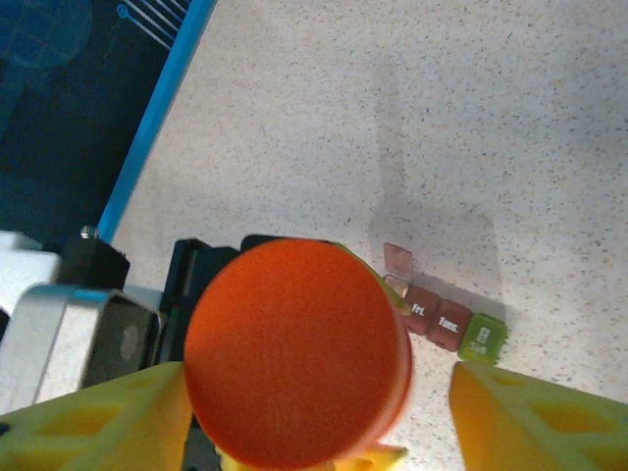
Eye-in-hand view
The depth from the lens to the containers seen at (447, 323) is 32.3 centimetres.
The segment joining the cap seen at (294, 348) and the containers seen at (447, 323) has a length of 27.3 centimetres.
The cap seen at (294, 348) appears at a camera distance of 8.1 centimetres.
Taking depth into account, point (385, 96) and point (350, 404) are 41.4 centimetres apart.
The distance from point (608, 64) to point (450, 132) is 13.8 centimetres.
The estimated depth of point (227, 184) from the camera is 52.6 centimetres.
